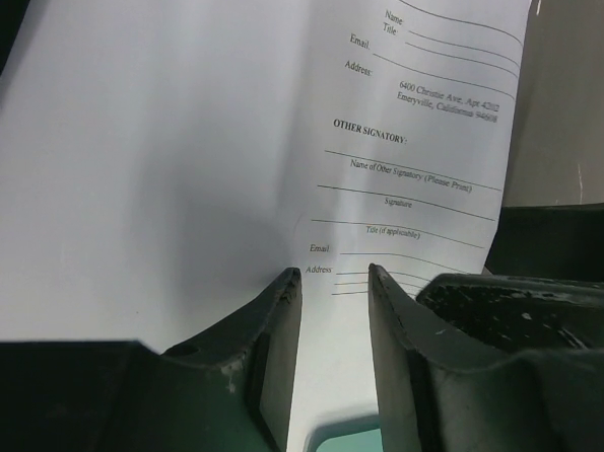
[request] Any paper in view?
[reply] Yes.
